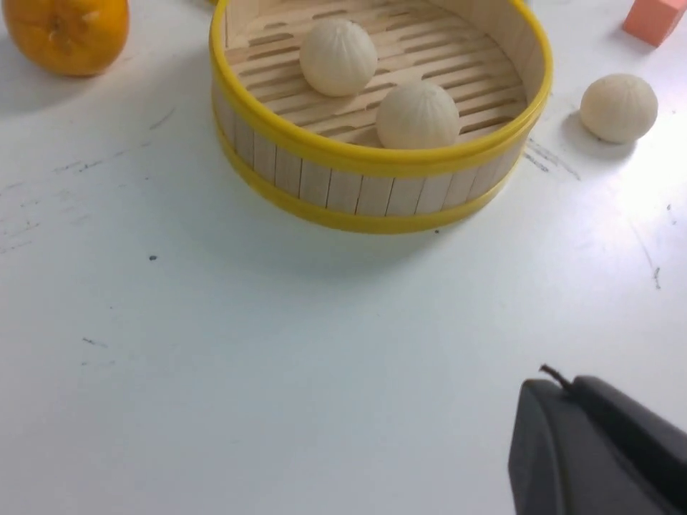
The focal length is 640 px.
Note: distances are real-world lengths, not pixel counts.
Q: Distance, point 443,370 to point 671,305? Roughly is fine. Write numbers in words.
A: one hundred fifty-eight millimetres
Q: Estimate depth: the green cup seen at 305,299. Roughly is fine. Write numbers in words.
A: not in the image
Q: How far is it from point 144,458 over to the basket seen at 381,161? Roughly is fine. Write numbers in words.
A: one hundred ninety-nine millimetres
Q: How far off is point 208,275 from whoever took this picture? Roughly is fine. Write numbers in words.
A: three hundred eighty millimetres
